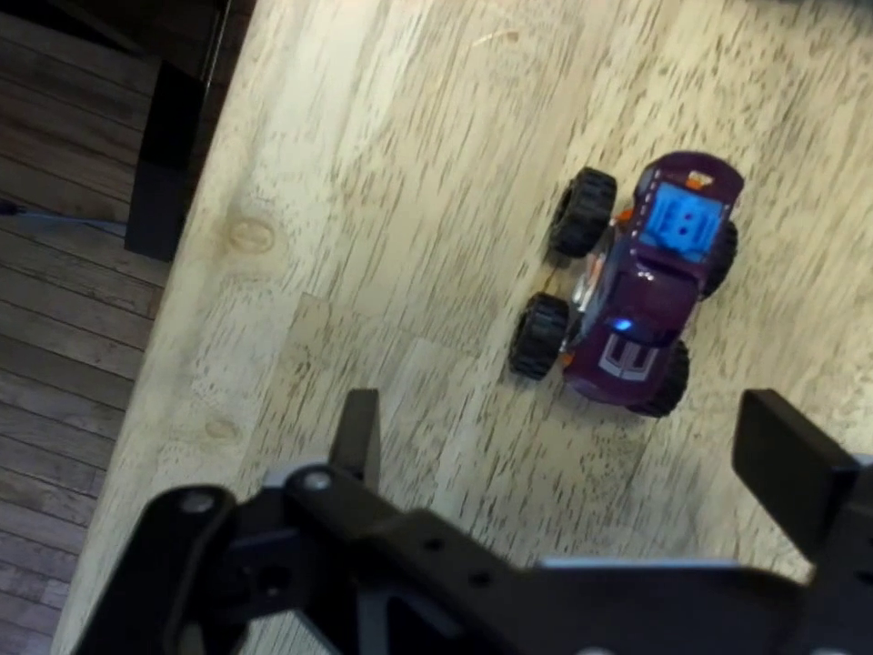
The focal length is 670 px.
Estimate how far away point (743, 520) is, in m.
0.239
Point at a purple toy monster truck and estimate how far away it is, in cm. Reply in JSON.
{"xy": [659, 253], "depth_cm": 17.8}
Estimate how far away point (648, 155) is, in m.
0.217
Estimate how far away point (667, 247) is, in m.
0.177
